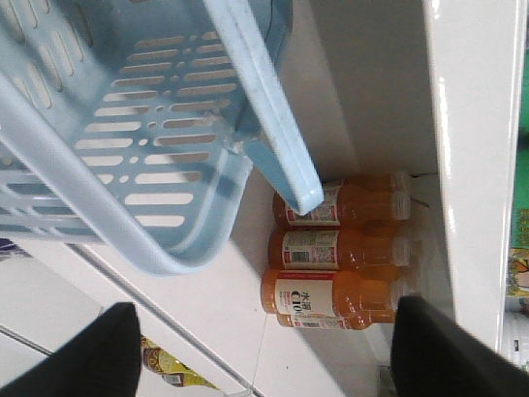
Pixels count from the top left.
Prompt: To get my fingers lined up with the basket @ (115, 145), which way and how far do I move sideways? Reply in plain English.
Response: 10.2 cm to the left or so.

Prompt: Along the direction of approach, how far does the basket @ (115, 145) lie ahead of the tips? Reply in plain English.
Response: It's 22.6 cm.

